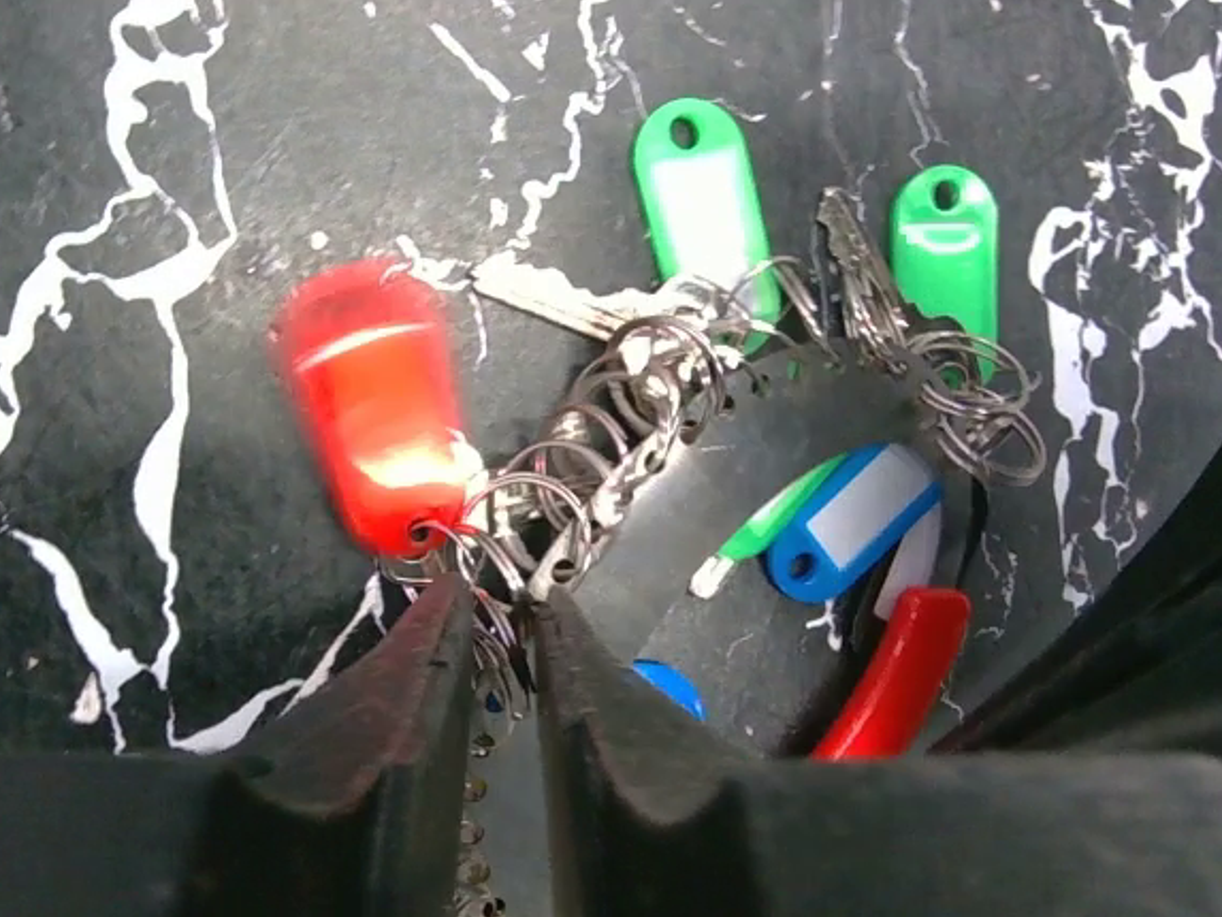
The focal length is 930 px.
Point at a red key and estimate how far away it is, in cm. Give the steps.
Location: (359, 333)
Endpoints: (342, 265), (414, 555)
Size in pixels = sqrt((414 - 342)**2 + (555 - 265)**2) = 299 px
Physical size ~ 5.0 cm
Depth = focal length * physical size / size in pixels = 930 * 5.0 / 299 = 15.6 cm
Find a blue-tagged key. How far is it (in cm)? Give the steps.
Location: (879, 493)
Endpoints: (779, 589), (917, 456)
Size in pixels = sqrt((917 - 779)**2 + (589 - 456)**2) = 192 px
Physical size ~ 4.0 cm
Depth = focal length * physical size / size in pixels = 930 * 4.0 / 192 = 19.4 cm
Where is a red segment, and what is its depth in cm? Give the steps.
Location: (873, 732)
Endpoints: (871, 666), (932, 700)
Size in pixels = sqrt((932 - 871)**2 + (700 - 666)**2) = 70 px
Physical size ~ 1.5 cm
Depth = focal length * physical size / size in pixels = 930 * 1.5 / 70 = 19.9 cm
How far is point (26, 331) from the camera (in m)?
0.139
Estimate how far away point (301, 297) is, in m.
0.152
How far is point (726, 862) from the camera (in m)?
0.036
